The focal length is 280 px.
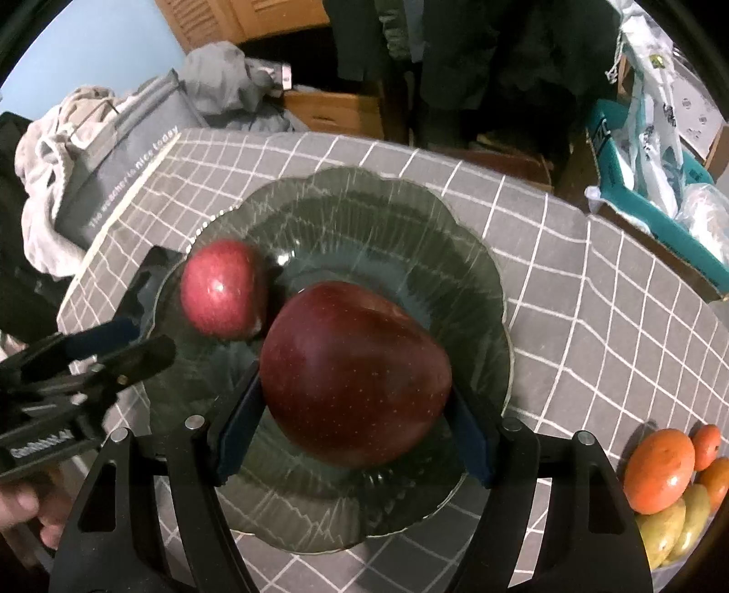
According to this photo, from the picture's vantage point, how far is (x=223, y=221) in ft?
0.691

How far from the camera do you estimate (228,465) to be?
6.4 cm

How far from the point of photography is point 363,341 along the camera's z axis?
81 millimetres

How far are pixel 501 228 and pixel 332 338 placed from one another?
16.2 cm

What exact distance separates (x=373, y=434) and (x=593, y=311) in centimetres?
16.6

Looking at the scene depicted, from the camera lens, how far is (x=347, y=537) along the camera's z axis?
0.125 meters

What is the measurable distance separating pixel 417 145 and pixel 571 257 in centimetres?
63.2

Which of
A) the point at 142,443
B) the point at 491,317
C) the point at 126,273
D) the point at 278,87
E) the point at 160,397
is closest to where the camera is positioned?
the point at 142,443

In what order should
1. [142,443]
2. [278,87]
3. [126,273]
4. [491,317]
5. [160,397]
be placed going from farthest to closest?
[278,87], [126,273], [160,397], [491,317], [142,443]

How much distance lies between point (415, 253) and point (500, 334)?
76mm

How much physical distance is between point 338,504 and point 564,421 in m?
0.147

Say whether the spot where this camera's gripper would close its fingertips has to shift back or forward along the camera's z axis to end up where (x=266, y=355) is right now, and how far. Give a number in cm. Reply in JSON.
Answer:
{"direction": "back", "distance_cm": 3.4}

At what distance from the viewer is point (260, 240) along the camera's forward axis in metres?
0.230

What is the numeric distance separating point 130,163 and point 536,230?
1.828 ft

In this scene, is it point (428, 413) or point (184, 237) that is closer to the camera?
point (428, 413)

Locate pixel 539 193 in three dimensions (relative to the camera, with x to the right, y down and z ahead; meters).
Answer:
(0.150, -0.081, 0.179)

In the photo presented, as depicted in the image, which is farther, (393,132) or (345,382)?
(393,132)

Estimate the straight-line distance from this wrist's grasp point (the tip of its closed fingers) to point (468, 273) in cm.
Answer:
7.9

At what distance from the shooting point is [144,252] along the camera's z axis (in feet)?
0.917

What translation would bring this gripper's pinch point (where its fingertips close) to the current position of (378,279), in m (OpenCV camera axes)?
(0.017, -0.047, 0.065)

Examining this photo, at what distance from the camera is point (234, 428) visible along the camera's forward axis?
0.239ft

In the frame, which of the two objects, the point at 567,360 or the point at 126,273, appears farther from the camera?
the point at 126,273

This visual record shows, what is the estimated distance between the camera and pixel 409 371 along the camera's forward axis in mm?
81

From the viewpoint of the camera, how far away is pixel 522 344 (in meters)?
0.145

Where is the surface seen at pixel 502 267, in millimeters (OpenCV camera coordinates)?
(103, -19, 174)

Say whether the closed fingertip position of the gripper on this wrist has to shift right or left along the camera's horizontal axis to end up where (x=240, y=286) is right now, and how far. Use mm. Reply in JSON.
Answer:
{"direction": "left", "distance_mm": 70}

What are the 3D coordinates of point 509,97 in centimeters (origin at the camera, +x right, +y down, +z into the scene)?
(27.7, -34.8, 34.7)
